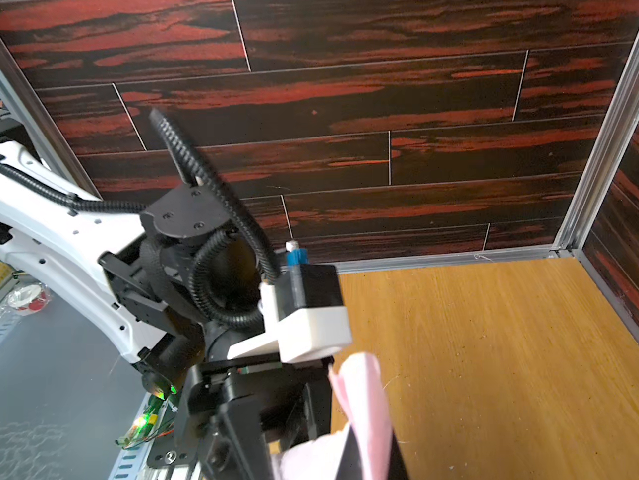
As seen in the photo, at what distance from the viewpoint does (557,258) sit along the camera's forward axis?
25.76 inches

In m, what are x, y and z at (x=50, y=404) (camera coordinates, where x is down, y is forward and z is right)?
(0.254, 0.622, -0.436)

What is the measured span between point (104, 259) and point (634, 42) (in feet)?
2.550

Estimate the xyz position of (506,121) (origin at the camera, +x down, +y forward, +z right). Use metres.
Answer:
(-0.205, 0.571, 0.348)

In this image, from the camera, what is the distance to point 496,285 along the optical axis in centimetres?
63.6

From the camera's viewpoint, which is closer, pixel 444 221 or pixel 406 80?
pixel 406 80

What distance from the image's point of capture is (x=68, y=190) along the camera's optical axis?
0.361m

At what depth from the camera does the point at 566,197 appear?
654 millimetres

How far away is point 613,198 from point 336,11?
23.88 inches

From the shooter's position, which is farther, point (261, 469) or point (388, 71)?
point (388, 71)

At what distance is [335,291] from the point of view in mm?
184

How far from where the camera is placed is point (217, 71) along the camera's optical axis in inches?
22.63

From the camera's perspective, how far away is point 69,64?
23.39 inches

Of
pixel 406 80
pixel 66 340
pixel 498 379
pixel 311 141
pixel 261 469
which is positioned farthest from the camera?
pixel 66 340

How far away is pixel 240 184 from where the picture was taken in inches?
27.83

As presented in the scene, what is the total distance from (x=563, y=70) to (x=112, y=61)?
2.431 ft

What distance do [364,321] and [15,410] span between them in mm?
591

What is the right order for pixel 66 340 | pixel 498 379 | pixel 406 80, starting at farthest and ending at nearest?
1. pixel 66 340
2. pixel 406 80
3. pixel 498 379

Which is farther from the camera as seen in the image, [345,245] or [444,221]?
[345,245]

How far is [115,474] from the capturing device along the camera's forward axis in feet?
1.709

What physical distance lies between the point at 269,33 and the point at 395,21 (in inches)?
7.68

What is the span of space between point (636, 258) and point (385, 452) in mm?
719

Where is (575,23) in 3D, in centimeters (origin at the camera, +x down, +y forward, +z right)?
(-31.9, 46.8, 40.2)
